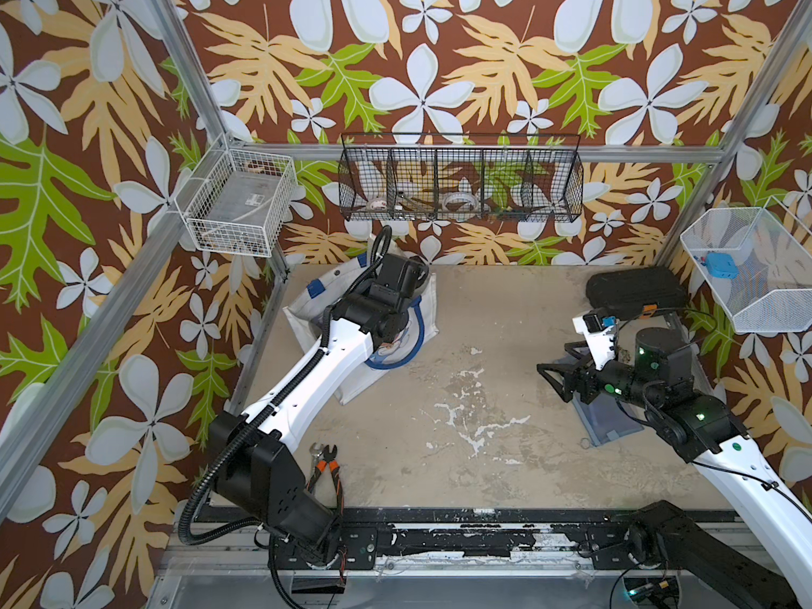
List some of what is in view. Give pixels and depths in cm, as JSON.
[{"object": "blue small object in basket", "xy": [718, 265], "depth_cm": 87.3}, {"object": "black zippered case", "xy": [667, 294], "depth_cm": 110.4}, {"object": "black wire basket", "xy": [392, 176], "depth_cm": 98.6}, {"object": "orange handled pliers", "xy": [328, 454], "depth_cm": 87.2}, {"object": "white wire basket", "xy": [240, 197], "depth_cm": 88.1}]
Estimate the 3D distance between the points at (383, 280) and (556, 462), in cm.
56.9
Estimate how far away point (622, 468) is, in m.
0.86
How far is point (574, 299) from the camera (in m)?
1.17
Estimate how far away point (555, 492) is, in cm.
82.5
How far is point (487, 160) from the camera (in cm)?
95.6
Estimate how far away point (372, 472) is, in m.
0.85
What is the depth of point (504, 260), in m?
1.25
